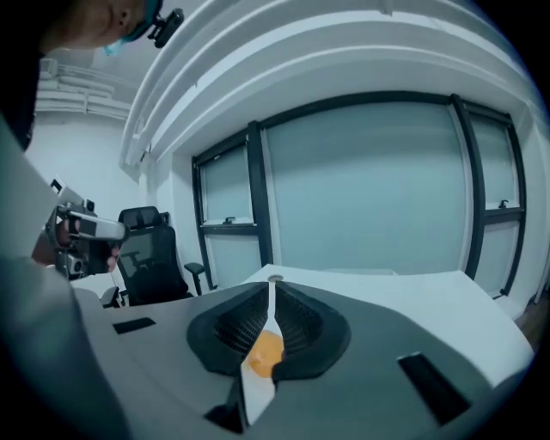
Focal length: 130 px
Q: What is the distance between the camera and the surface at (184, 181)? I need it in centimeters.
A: Close to 141.8 cm.
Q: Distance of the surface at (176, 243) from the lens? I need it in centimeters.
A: Roughly 129.7 cm from the viewpoint.
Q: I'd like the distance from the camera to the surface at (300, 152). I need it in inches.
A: Looks like 37.6 in.
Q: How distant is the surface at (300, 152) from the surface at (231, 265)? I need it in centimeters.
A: approx 136.5 cm
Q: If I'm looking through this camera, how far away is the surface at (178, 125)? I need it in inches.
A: Looks like 42.0 in.
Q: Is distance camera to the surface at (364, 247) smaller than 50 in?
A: Yep
